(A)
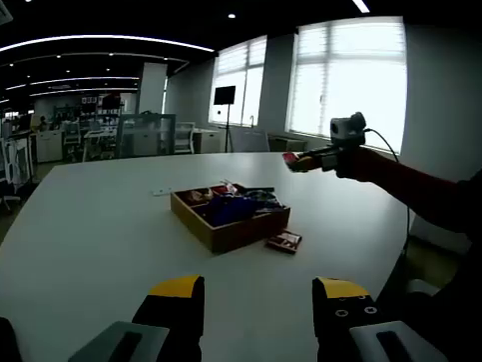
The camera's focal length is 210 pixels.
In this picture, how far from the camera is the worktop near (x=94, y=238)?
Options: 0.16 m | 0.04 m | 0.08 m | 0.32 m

0.32 m

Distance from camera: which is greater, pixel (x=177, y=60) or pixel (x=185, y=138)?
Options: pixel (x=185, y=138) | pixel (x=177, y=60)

pixel (x=177, y=60)

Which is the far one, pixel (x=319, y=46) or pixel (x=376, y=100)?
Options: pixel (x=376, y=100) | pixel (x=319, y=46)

pixel (x=319, y=46)

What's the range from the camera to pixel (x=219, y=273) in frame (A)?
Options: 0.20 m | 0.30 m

0.30 m

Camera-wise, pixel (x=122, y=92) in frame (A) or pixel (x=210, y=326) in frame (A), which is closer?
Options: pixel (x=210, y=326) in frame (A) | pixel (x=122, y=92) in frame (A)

pixel (x=210, y=326) in frame (A)

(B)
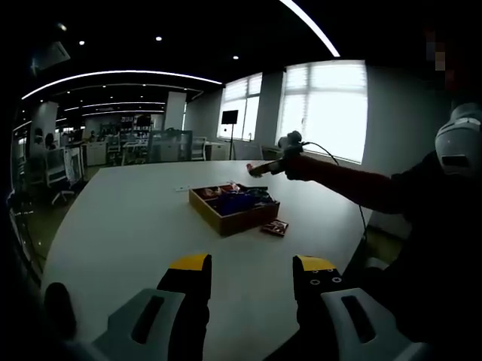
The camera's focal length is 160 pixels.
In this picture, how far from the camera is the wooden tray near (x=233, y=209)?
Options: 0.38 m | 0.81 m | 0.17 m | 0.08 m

0.38 m

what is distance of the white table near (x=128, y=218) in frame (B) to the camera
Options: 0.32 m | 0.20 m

0.32 m

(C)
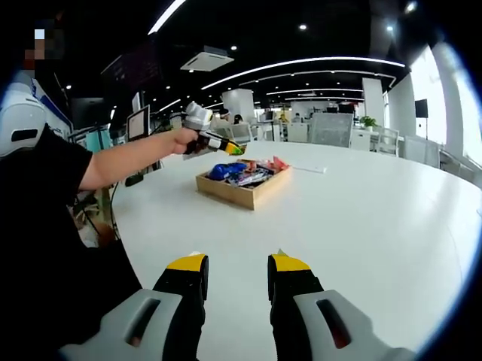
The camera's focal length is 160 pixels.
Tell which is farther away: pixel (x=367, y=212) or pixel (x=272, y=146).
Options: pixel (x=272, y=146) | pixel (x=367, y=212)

pixel (x=272, y=146)

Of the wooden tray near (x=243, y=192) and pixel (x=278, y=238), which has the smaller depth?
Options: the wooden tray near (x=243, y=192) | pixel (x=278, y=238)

pixel (x=278, y=238)

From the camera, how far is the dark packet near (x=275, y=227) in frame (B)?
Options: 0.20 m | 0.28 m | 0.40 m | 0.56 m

0.40 m

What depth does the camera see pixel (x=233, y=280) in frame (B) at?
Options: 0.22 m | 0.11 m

0.22 m

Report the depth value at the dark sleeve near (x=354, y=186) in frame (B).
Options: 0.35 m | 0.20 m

0.35 m

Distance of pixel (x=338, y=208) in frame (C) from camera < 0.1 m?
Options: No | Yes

No

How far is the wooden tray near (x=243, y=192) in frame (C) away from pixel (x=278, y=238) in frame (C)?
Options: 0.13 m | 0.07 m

0.13 m

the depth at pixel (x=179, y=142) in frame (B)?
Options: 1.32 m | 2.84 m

1.32 m

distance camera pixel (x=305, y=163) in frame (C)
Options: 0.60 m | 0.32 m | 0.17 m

0.60 m

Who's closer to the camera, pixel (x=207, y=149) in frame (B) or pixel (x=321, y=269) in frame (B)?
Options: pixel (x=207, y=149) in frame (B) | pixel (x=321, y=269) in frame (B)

pixel (x=321, y=269) in frame (B)

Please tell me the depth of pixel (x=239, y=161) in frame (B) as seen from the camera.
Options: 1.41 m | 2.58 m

1.41 m

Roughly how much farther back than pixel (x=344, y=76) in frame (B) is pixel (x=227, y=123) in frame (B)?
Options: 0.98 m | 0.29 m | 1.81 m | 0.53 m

1.81 m

